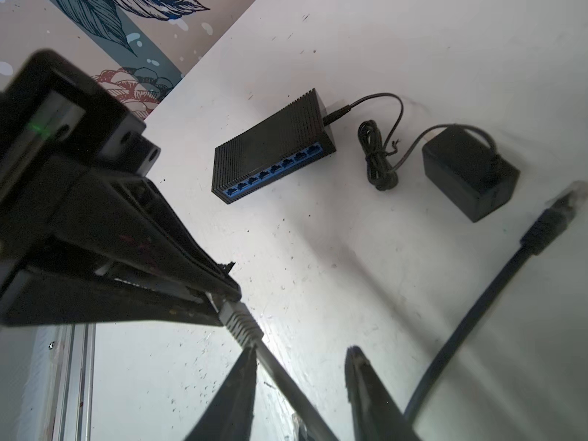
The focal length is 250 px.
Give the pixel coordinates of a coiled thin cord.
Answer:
(377, 160)

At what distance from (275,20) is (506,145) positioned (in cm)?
43.7

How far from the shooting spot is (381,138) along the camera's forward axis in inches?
8.76

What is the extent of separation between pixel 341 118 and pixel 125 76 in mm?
571

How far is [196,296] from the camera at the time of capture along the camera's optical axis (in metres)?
0.13

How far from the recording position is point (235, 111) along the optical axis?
1.245 feet

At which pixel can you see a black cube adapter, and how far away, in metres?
[468,175], 0.140 metres

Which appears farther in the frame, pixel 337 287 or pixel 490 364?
pixel 337 287

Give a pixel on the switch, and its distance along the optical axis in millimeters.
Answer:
[274,148], 253 millimeters

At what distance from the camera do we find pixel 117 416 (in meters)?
0.25

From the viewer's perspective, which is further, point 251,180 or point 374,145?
point 251,180

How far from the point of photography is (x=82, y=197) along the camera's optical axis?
84 millimetres

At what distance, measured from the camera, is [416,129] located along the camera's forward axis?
20.8 cm

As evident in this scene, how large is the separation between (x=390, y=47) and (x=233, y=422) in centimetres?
32.6

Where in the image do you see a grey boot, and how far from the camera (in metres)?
(241, 321), 0.117 metres

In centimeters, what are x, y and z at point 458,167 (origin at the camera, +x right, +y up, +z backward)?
(9.9, 3.0, -14.5)

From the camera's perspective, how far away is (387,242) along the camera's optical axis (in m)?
0.18

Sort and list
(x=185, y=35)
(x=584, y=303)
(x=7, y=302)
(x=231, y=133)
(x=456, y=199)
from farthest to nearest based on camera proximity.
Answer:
(x=185, y=35), (x=231, y=133), (x=456, y=199), (x=584, y=303), (x=7, y=302)

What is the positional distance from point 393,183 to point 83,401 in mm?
392

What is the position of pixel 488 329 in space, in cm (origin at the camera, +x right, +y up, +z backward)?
(10.8, -5.7, -13.5)

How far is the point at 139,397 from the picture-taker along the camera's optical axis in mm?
246
